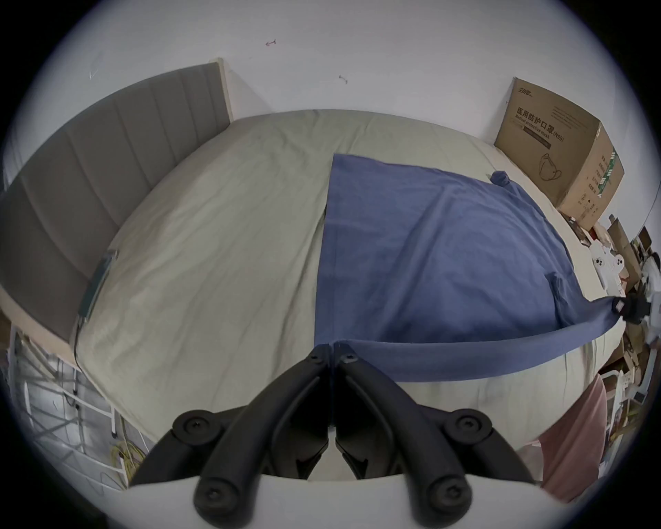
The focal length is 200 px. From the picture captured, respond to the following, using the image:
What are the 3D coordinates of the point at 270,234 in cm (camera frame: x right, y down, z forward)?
(-8.6, -4.5, 26.6)

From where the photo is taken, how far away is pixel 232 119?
755 mm

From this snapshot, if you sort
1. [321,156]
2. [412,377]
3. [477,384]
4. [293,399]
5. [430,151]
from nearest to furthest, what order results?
[293,399], [412,377], [477,384], [321,156], [430,151]

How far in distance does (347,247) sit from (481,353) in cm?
19.2

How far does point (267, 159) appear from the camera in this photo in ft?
1.339

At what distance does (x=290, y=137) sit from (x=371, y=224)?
0.421 meters

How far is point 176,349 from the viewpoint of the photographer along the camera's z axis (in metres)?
0.166

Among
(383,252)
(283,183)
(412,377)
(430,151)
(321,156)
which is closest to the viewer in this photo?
(412,377)

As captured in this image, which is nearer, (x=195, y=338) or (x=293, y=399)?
(x=293, y=399)

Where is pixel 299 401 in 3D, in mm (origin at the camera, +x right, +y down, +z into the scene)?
(-12, 52, 63)

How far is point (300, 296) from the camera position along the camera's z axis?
8.32 inches

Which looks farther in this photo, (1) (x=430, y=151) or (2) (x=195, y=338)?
(1) (x=430, y=151)

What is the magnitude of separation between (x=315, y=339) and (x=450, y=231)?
10.24 inches

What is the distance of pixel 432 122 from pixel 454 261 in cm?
96.6

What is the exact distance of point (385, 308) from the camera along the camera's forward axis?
204mm

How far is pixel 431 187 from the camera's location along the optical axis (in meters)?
0.347

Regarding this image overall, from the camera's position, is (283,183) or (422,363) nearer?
(422,363)

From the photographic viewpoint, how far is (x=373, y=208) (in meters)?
0.299

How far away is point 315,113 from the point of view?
0.699m

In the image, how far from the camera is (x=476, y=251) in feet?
0.832

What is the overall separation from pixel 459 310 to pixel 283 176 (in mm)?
375

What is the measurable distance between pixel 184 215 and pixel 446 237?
46.6 centimetres

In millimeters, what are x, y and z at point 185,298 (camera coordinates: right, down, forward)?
(-188, 42, 205)
